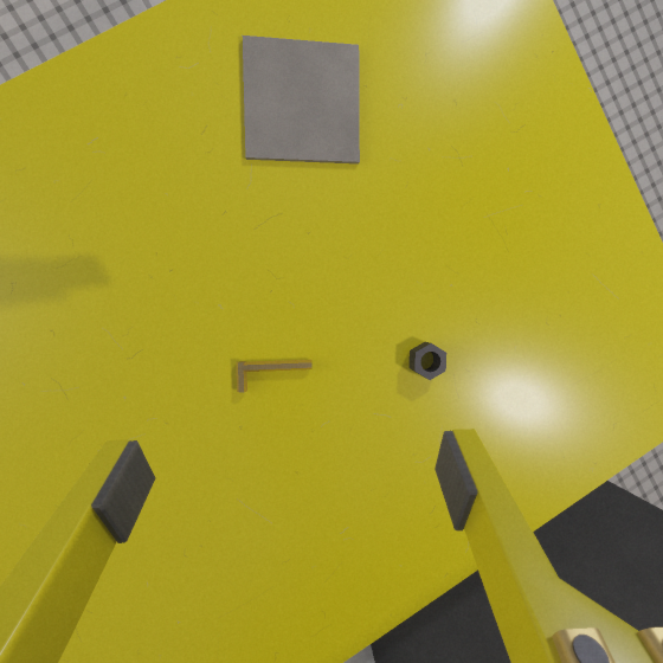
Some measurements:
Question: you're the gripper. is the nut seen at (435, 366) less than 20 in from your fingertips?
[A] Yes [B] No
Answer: A

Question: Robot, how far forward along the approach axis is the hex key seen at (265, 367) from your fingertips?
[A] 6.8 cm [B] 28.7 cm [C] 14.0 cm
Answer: C

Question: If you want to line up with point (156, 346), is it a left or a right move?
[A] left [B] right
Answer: A

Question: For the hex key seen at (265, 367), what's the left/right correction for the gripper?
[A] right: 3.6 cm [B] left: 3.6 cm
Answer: B

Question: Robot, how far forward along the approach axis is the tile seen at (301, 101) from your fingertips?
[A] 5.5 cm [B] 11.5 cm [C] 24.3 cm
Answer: C

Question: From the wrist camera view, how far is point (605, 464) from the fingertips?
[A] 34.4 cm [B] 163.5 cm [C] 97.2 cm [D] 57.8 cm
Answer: A

